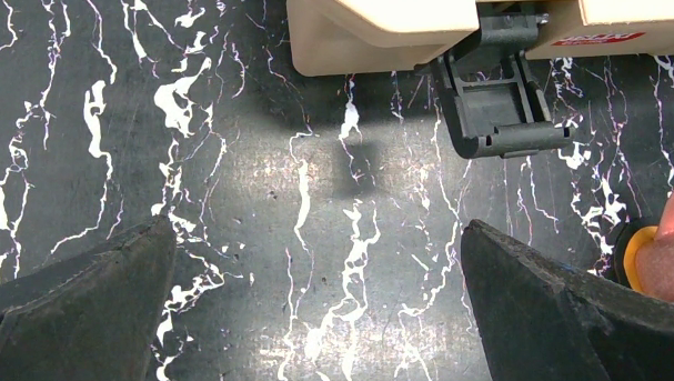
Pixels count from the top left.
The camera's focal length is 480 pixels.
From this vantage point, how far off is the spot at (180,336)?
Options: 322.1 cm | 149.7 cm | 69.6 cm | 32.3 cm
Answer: 32.3 cm
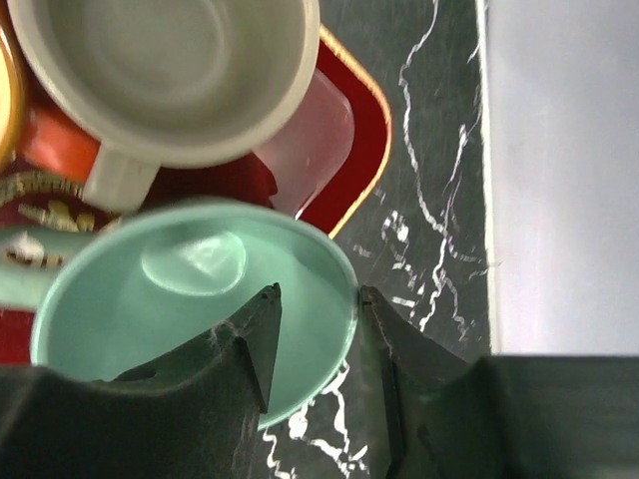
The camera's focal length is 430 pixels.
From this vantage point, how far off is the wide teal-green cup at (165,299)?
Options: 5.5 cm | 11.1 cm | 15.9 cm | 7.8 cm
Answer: 15.9 cm
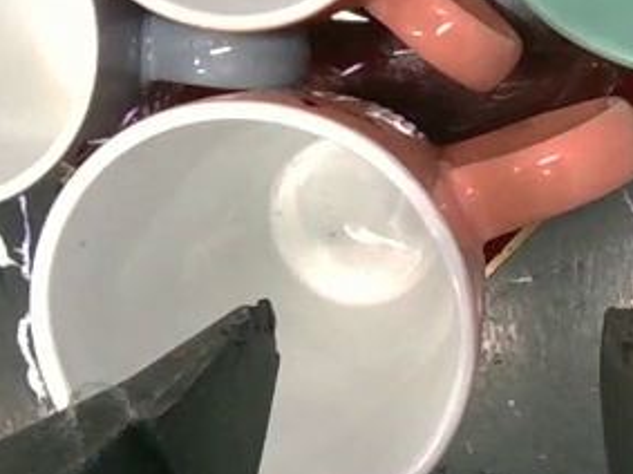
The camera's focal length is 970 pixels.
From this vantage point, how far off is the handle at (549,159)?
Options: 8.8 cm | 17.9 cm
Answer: 17.9 cm
